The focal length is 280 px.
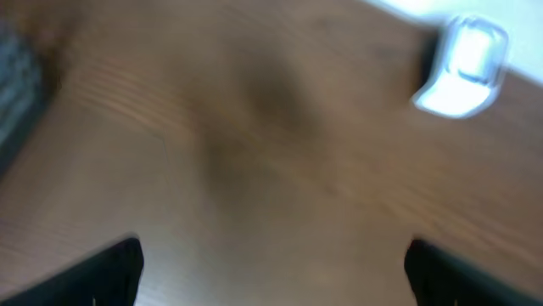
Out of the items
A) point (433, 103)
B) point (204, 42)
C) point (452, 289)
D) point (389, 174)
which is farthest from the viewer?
point (433, 103)

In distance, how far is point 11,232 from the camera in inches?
10.31

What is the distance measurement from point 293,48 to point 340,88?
8.7 centimetres

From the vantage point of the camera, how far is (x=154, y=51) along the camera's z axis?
0.336 meters

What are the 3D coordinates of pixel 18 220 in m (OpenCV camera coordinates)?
(-0.248, 0.065, 0.265)

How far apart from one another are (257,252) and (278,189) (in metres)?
0.077

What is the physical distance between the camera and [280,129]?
35.6 centimetres

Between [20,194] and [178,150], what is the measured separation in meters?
0.155

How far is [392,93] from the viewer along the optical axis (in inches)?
16.39

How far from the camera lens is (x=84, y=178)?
28.7 cm

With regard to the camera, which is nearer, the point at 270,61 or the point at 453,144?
the point at 270,61

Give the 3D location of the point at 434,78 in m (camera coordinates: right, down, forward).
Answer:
(0.233, -0.108, 0.394)

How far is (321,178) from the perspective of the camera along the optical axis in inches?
14.05

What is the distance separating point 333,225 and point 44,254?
0.309 m

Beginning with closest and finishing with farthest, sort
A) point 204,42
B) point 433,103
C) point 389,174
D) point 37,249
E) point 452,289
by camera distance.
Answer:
point 452,289 < point 37,249 < point 204,42 < point 389,174 < point 433,103

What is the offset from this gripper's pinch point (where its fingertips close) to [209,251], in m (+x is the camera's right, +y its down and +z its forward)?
(-0.070, 0.074, 0.208)

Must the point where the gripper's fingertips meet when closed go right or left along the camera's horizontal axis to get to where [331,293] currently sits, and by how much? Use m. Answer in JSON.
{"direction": "right", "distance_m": 0.070}

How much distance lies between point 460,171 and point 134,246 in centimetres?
46.7

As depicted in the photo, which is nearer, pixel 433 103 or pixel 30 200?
pixel 30 200

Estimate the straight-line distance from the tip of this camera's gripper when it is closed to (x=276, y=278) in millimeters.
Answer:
246

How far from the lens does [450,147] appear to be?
424 millimetres

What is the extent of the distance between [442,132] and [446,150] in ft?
0.098

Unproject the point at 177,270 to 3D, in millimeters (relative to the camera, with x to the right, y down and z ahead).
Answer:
(-102, 124, 291)

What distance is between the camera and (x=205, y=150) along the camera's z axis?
32.6 cm

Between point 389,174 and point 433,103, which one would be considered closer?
point 389,174

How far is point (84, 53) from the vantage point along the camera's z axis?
1.031 feet

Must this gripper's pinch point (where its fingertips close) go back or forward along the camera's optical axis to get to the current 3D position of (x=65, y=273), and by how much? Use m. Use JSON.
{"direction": "back", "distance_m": 0.029}
